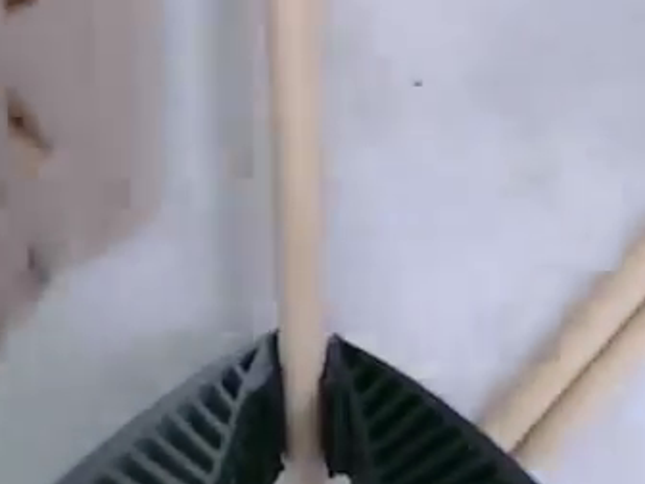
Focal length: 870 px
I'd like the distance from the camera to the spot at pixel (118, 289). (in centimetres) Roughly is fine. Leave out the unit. 12
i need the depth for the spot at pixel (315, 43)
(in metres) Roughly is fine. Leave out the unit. 0.11
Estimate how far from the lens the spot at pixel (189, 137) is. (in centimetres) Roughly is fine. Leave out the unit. 11
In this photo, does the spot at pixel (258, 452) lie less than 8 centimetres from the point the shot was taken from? Nope
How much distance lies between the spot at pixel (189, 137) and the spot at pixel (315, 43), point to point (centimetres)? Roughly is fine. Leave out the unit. 2
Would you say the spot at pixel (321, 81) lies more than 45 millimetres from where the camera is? Yep
